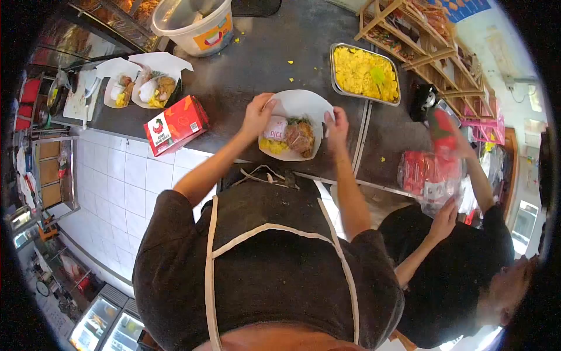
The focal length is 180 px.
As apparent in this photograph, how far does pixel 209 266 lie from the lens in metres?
0.16

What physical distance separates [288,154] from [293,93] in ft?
0.61

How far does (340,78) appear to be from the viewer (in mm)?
524

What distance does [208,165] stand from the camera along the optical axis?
36.5 cm

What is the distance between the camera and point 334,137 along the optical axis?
0.46 metres

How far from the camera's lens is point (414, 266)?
0.39 m

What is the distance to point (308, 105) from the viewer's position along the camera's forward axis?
20.30 inches

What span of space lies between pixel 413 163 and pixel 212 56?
0.88 meters

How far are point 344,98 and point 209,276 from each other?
65.0cm

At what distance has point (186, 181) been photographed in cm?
33.5

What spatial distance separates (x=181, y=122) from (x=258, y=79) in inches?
11.46

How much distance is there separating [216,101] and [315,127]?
0.34 meters

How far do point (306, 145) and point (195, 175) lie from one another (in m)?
0.34

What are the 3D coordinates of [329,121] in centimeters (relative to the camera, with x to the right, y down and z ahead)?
(13.4, -13.8, 45.7)

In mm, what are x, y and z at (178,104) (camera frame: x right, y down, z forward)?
(-279, -187, 408)

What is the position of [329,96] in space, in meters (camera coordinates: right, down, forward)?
(0.178, -0.276, 0.583)

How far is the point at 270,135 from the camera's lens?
0.53m

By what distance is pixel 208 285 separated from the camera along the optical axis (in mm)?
144
